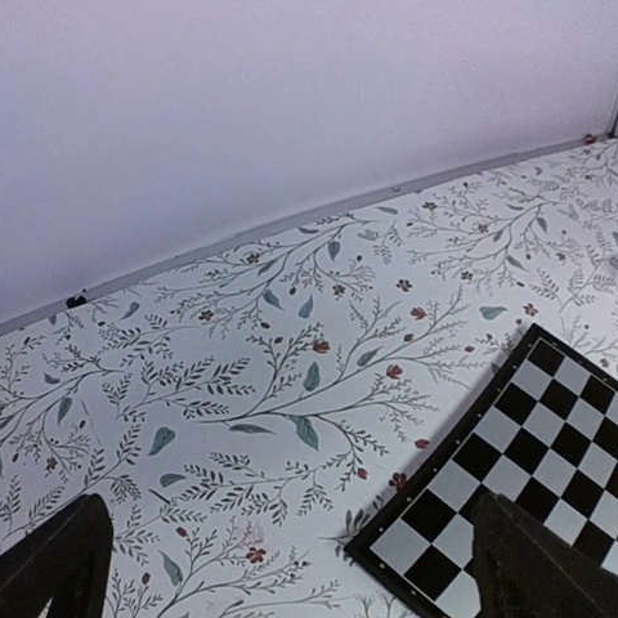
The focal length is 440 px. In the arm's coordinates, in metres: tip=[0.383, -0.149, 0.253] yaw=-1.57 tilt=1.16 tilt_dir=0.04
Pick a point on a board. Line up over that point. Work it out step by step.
Board: at (558, 438)
Spot straight below the gripper: (319, 588)
Gap right in the image ≈ 0.208 m
Gap up in the image ≈ 0.096 m
Image right, in the arm's axes = (cos(yaw), sin(yaw)) = (cos(-1.57), sin(-1.57)) = (0.001, -1.000)
Image up, in the arm's axes = (-sin(yaw), cos(yaw)) = (1.000, 0.001)
Move = gap right · image right + gap up · image up = 0.208 · (0.001, -1.000) + 0.096 · (1.000, 0.001) = (0.096, -0.208) m
Goal = tip + move = (0.383, -0.149) + (0.096, -0.208) = (0.479, -0.357) m
Distance to move = √(0.096² + (-0.208)²) = 0.229 m
Lined up to begin with (within 0.02 m)? 0.229 ≥ 0.02, so no
